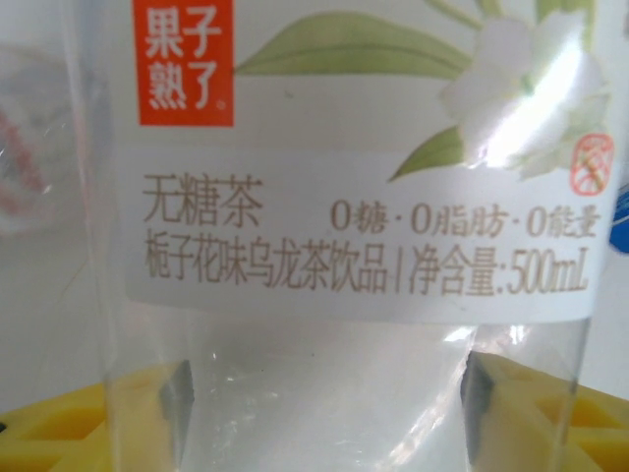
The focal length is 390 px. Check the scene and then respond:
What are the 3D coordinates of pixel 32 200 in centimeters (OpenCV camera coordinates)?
(-12.9, -1.6, 17.4)

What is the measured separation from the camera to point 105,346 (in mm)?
164

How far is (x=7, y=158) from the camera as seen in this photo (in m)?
0.18

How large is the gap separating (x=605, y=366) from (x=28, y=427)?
21.9 cm

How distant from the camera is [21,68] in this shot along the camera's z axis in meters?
0.18

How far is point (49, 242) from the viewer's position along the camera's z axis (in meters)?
0.17

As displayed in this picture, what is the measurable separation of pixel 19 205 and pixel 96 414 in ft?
0.48

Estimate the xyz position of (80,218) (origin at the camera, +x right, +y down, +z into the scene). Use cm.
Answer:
(-10.7, -0.8, 17.4)

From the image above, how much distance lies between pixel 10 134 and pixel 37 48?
0.147 feet

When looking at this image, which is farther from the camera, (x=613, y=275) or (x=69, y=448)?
(x=613, y=275)

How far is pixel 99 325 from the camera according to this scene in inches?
6.52

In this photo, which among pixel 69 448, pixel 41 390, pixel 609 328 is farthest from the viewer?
pixel 609 328

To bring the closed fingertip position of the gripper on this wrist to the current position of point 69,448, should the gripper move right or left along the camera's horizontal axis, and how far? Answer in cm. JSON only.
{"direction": "left", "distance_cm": 3.9}

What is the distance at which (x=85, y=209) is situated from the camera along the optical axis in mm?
175

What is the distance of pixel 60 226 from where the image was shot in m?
0.17

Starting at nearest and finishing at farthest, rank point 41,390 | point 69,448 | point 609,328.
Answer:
point 69,448 < point 41,390 < point 609,328

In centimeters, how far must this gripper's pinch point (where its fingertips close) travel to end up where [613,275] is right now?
17.3

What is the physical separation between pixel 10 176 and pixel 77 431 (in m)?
0.16

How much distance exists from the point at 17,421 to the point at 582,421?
9.5 cm

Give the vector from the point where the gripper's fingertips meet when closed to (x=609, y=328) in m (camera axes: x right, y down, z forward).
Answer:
(0.139, 0.010, 0.089)

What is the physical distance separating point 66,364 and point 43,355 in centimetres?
1.0

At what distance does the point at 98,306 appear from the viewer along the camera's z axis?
167 mm

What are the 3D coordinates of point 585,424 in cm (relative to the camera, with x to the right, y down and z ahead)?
(4.5, 3.1, 6.4)

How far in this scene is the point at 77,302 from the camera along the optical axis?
167 millimetres
